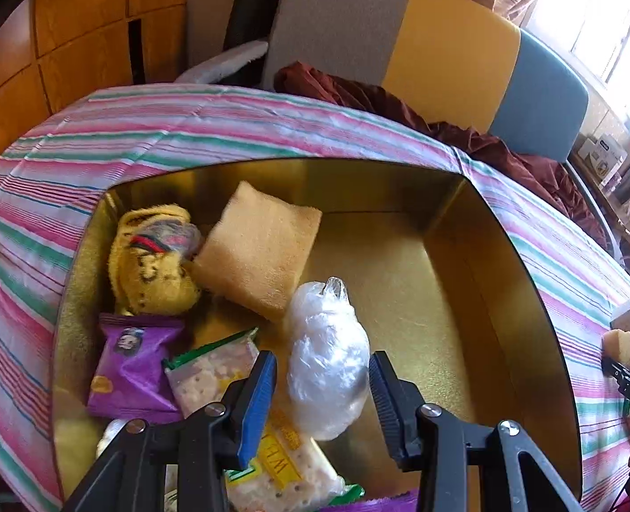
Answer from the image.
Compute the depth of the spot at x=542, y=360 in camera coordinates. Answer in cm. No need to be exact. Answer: 12 centimetres.
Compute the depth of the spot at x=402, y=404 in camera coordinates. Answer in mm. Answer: 75 millimetres.
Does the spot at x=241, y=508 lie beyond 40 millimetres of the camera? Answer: Yep.
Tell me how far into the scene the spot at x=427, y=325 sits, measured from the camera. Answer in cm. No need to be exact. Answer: 17 centimetres.
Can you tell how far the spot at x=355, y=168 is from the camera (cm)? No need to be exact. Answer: 18 centimetres.
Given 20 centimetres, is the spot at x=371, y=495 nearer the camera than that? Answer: Yep.
